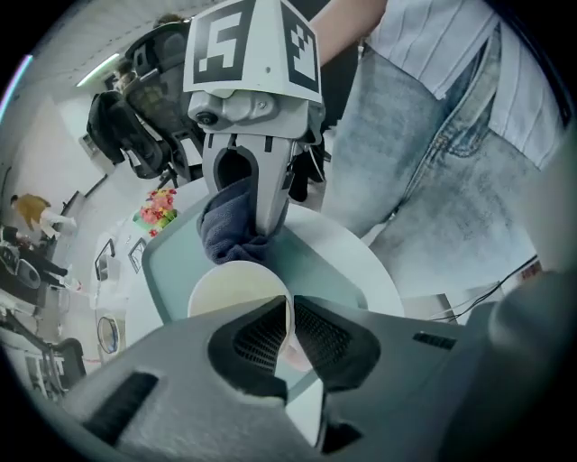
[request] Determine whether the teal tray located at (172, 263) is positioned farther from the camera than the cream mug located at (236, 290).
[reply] Yes
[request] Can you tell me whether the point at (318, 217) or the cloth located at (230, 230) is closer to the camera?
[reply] The cloth located at (230, 230)
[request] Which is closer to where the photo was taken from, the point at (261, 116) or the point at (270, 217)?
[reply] The point at (261, 116)
